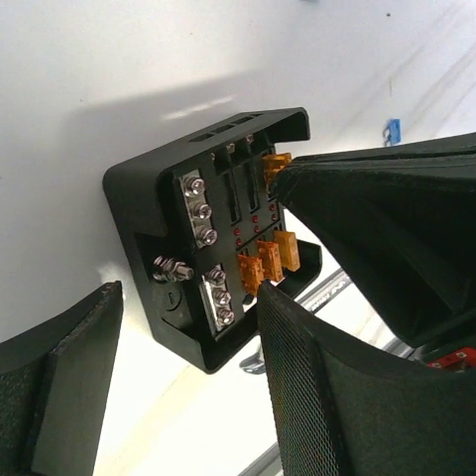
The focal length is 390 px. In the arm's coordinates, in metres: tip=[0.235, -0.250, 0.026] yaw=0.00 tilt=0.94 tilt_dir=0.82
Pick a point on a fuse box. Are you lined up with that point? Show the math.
Fuse box: pixel (189, 238)
Where the gripper would land if lowered vertically: (173, 286)
Error right in the picture ≈ 0.001 m
Error up in the picture ≈ 0.020 m
Picture right, in the arm's axes = (cos(yaw), sin(yaw)) = (cos(0.00), sin(0.00)) = (1.000, 0.000)
Picture up, in the arm's axes = (-sin(yaw), cos(yaw)) = (0.000, 1.000)
Move = error right * picture right + error up * picture up = 0.001 * (1.000, 0.000) + 0.020 * (0.000, 1.000) = (0.001, 0.020) m
New position = tip + move = (0.235, -0.250) + (0.001, 0.020) = (0.236, -0.230) m
Distance to move = sqrt(0.001^2 + 0.020^2) = 0.02002 m
Lined up (within 0.02 m)? 0.02002 >= 0.02, so no
